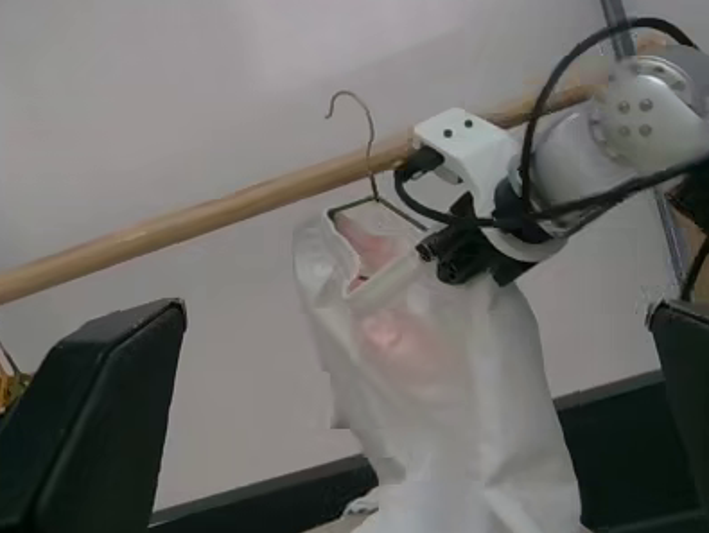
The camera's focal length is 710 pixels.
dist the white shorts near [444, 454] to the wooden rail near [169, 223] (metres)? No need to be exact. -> 0.34m
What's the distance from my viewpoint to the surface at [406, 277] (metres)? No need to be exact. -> 0.51m
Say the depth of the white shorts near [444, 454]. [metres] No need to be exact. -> 0.53m
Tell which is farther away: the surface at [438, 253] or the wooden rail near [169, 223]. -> the wooden rail near [169, 223]
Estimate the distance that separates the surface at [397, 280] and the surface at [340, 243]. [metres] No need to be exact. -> 0.08m
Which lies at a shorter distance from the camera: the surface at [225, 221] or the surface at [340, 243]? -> the surface at [340, 243]
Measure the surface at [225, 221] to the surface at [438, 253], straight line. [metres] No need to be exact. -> 0.29m
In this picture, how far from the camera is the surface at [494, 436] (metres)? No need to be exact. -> 0.49m
